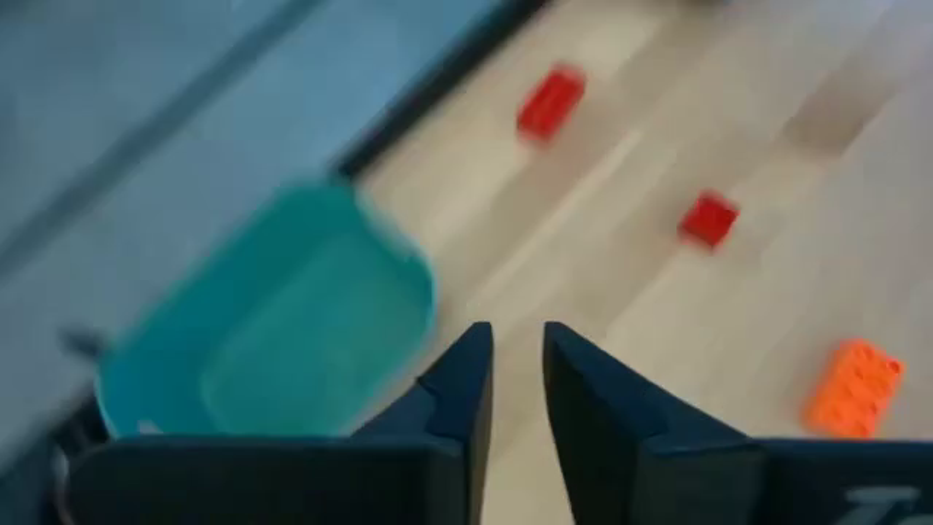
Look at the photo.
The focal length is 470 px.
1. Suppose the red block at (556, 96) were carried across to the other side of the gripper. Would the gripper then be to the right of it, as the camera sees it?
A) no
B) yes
B) yes
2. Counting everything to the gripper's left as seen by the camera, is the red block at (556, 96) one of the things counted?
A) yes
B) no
B) no
